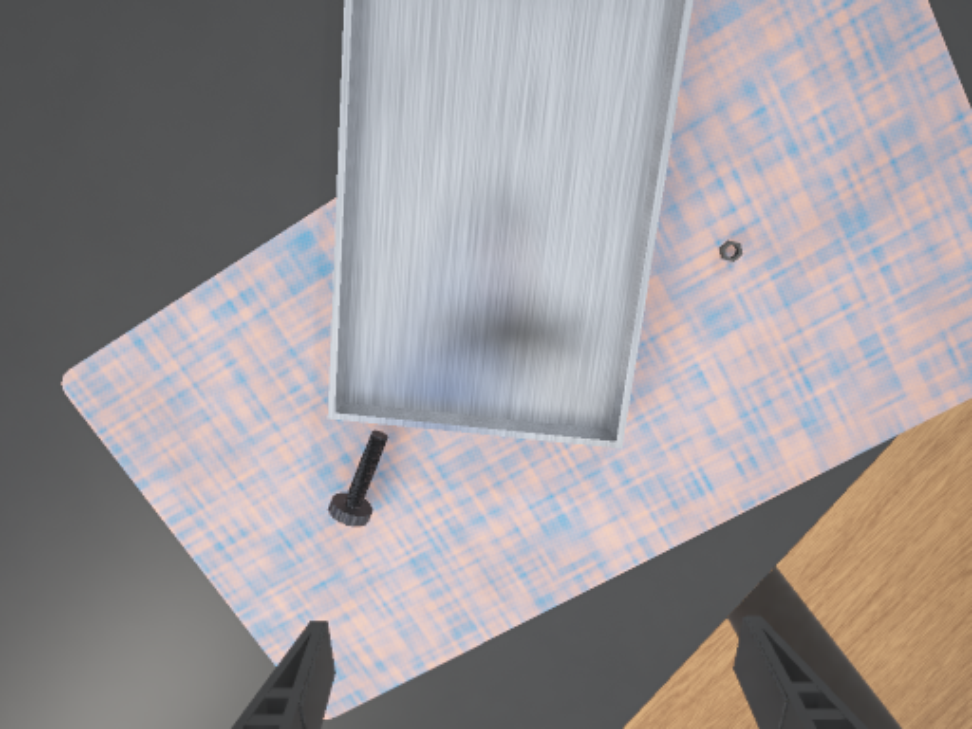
> How far left/right must the TCP travel to sit in line with the tray at pixel (500, 211)?
0.4 centimetres left
> How far are you from the bolt at pixel (354, 500)? Measure from the fingertips.
about 21.1 centimetres
> What is the distance that the fingertips are from the nut at pixel (737, 251)?
about 24.1 centimetres
> Is the target, the surface at (610, 682), left or right of where the fingers are?
right
> From the jaws, how far left or right is the surface at (667, 122)?
7.2 centimetres right
> State the distance between the gripper fingertips and the surface at (253, 619).
about 29.2 centimetres
> How deep is the tray at pixel (500, 211) relative to the fingertips, in the gripper's pointing direction?
about 21.1 centimetres
> How far to go forward till I'm level with the surface at (610, 682)?
about 16.6 centimetres
